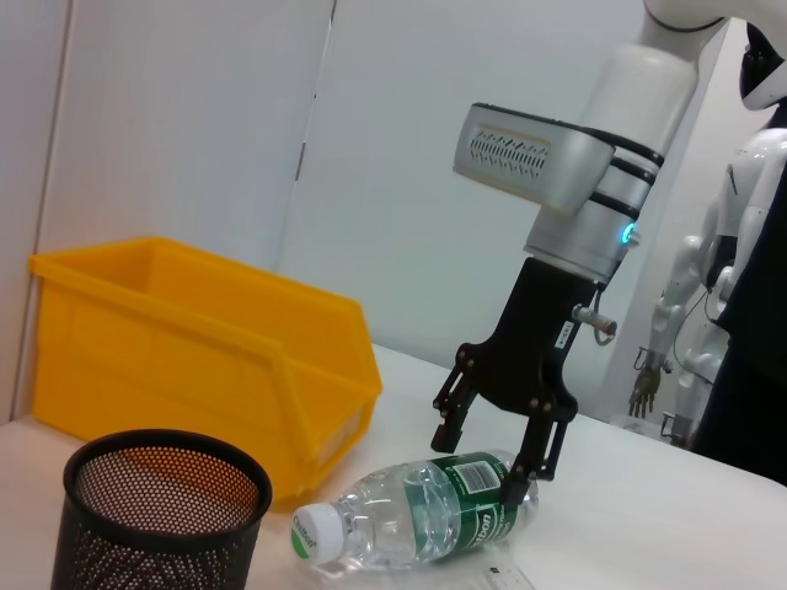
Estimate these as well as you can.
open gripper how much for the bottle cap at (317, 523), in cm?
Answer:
2.9 cm
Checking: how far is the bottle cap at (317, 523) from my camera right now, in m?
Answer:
0.408 m
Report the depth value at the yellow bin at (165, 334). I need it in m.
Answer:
0.461 m
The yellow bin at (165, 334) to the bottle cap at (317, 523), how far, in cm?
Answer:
14.9 cm
